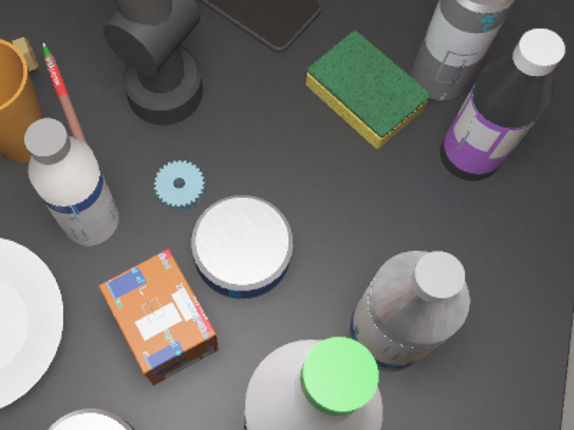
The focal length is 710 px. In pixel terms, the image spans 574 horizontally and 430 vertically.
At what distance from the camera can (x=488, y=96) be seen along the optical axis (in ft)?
1.83

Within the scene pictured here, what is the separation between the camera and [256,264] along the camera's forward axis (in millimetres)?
583

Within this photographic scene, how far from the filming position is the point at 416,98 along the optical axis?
65.8cm

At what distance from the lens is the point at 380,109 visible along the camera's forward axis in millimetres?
651

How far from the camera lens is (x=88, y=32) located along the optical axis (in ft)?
2.29

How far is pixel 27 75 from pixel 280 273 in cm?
26.1

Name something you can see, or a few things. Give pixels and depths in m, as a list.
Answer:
- can (464,25): 0.585 m
- bottle (411,308): 0.469 m
- box (160,317): 0.532 m

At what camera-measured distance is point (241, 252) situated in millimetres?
586

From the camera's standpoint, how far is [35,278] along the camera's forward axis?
0.59 m

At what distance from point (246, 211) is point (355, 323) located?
0.13 metres

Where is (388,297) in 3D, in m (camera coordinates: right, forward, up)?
(0.066, 0.481, -0.055)

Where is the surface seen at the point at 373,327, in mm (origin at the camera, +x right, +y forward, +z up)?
(61, 510, -80)

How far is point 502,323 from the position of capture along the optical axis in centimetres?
61.3
